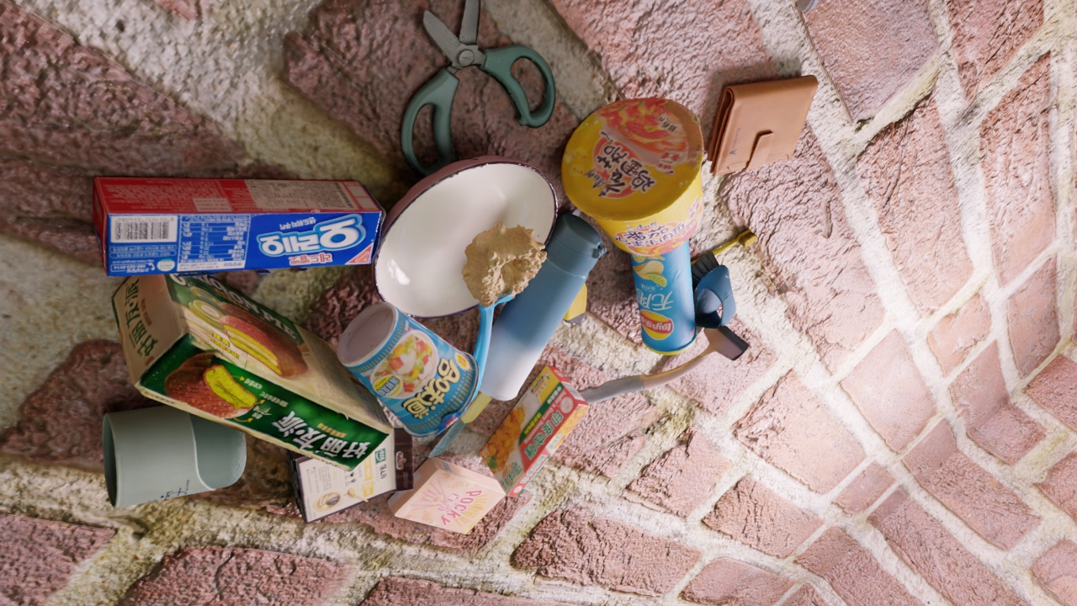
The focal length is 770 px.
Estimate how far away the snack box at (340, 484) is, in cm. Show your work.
Edge pixels: (294, 489), (412, 460)
Physical size ≈ 13.4 cm
Apparent size = √((412 - 294)² + (489 - 460)²) = 122 px
Depth = focal length · physical size / apparent size = 770 · 13.4 / 122 = 84.6 cm
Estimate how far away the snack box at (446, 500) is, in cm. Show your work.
Edge pixels: (388, 504), (505, 495)
Physical size ≈ 15.4 cm
Apparent size = √((505 - 388)² + (504 - 495)²) = 117 px
Depth = focal length · physical size / apparent size = 770 · 15.4 / 117 = 101.4 cm
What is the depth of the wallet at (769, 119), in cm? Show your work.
Edge pixels: (711, 172), (815, 77)
Physical size ≈ 16.3 cm
Apparent size = √((815 - 711)² + (172 - 77)²) = 141 px
Depth = focal length · physical size / apparent size = 770 · 16.3 / 141 = 89.0 cm
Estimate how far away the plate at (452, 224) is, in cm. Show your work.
Edge pixels: (385, 301), (531, 166)
Physical size ≈ 18.9 cm
Apparent size = √((531 - 385)² + (301 - 166)²) = 199 px
Depth = focal length · physical size / apparent size = 770 · 18.9 / 199 = 73.1 cm
